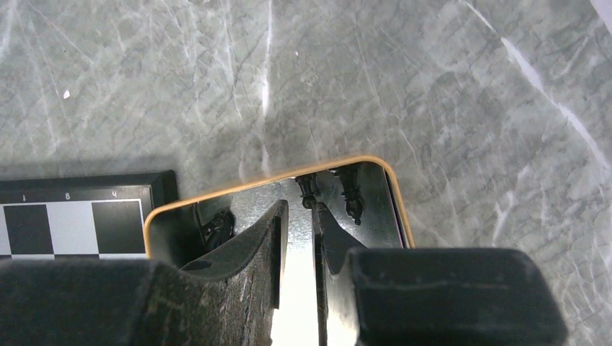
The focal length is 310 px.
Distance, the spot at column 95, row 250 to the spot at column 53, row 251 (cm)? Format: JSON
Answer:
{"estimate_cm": 3.0}
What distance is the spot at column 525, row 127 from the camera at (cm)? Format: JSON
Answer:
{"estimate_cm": 15.7}
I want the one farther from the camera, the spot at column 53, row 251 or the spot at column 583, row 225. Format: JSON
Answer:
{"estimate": "spot at column 53, row 251"}
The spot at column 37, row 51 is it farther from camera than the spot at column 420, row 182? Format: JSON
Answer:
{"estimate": true}
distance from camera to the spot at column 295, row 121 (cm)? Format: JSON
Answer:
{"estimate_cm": 17.5}
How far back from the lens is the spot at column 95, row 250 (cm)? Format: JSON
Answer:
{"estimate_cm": 18.6}
